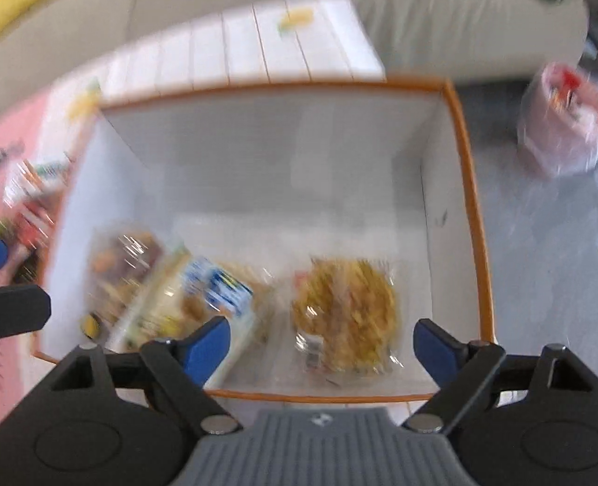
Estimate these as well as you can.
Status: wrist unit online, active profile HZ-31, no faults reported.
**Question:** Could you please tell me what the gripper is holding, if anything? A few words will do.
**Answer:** Nothing, it's empty

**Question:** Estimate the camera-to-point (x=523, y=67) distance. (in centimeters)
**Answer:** 61.2

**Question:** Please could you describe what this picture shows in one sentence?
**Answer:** A black gripper with blue pads is above a white, brown-rimmed box holding several clear or shiny packets, with other items around it.

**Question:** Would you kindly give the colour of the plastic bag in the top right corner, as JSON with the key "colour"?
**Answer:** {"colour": "pink"}

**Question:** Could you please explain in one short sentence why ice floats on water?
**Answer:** Ice floats because it is less dense than liquid water.

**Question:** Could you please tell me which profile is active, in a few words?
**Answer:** Profile HZ-31

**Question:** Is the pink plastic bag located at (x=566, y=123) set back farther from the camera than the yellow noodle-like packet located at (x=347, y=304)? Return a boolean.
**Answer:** true

